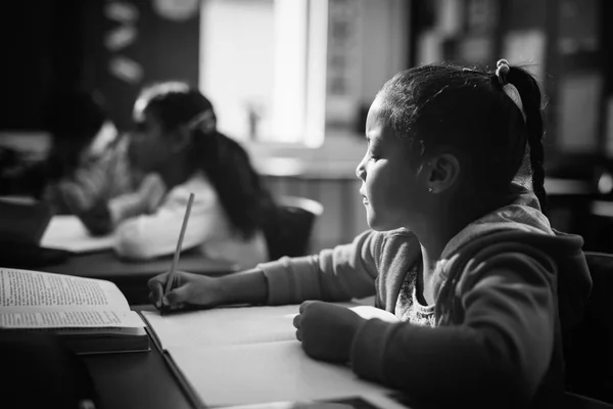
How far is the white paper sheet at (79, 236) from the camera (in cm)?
170.1
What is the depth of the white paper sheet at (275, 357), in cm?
69.7
